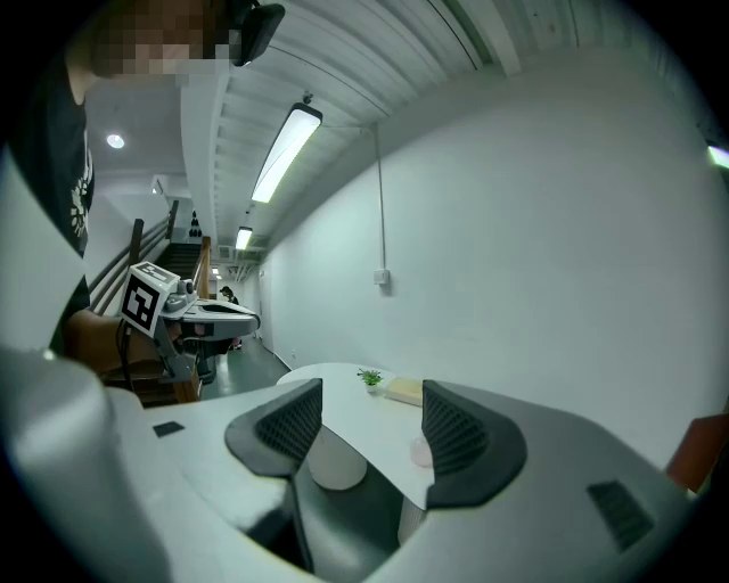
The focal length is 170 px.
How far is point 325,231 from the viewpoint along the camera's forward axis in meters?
1.55

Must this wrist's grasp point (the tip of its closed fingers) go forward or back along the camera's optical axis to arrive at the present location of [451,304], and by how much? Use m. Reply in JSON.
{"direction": "forward", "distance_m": 0.636}

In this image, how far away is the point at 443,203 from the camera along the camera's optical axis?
74.6cm

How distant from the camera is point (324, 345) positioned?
62.48 inches

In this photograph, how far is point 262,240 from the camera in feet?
11.44

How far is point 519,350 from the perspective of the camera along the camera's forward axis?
52.0 centimetres

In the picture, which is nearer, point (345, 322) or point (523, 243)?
point (523, 243)

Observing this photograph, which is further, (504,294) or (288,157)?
(288,157)

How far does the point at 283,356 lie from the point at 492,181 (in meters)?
3.28

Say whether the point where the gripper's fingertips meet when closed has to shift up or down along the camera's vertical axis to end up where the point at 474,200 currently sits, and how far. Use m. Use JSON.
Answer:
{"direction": "up", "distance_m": 0.460}

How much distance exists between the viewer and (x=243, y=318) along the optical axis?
216mm

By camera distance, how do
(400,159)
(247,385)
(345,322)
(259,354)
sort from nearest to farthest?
1. (400,159)
2. (345,322)
3. (247,385)
4. (259,354)

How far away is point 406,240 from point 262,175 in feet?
4.20

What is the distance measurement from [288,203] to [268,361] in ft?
9.27

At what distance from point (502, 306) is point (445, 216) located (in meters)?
0.48

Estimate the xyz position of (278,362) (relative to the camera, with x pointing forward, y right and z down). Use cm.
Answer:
(290.2, -164.9, 132.3)

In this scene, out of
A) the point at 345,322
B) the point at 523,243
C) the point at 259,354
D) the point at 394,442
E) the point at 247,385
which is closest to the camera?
the point at 394,442

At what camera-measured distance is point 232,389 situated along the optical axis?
5.836ft

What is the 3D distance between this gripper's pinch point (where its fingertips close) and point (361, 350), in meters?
1.15

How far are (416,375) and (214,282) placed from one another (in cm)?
535.4

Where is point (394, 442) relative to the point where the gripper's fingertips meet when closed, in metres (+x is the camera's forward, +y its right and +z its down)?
(0.336, 0.098, 0.426)

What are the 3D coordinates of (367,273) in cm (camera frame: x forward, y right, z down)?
(114.5, 0.8, -12.5)

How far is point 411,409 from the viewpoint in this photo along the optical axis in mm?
617

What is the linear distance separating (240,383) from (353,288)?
2.31 metres

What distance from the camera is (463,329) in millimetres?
703

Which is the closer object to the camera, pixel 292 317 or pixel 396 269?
pixel 396 269

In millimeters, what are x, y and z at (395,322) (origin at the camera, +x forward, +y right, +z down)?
(977, 171, 176)
